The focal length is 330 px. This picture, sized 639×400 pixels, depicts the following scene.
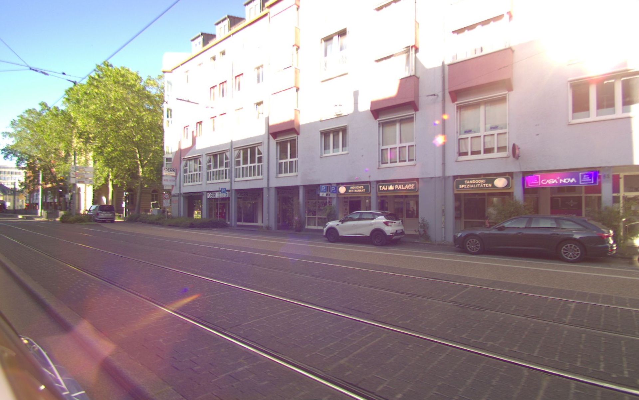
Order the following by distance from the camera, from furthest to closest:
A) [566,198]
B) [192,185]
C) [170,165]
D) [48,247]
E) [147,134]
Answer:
[147,134], [170,165], [192,185], [566,198], [48,247]

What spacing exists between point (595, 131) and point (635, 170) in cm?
336

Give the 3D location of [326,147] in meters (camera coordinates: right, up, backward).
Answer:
(0.74, 3.22, -21.26)

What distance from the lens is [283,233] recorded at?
22.4 meters

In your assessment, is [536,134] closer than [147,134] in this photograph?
Yes

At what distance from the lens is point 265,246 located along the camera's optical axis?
47.5 feet

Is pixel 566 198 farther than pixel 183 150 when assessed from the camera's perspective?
No

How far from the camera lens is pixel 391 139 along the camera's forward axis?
59.1 ft

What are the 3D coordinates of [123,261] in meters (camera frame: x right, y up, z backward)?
(-5.23, -1.66, -9.11)

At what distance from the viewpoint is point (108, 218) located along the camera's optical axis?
34897 mm

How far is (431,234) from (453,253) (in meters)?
2.77

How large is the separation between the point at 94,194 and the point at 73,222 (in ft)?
84.1

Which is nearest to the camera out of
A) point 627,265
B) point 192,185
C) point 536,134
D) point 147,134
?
point 627,265

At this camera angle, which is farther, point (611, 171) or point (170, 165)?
point (170, 165)

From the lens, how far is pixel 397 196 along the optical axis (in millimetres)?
17526

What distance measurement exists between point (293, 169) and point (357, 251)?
34.7 feet

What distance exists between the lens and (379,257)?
11264mm

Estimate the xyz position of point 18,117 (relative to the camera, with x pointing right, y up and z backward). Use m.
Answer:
(-54.69, 14.62, -61.34)

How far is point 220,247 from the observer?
41.2 ft

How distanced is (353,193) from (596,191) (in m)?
11.1

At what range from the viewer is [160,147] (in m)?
41.4

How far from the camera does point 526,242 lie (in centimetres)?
1126

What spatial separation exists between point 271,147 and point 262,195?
6508 mm
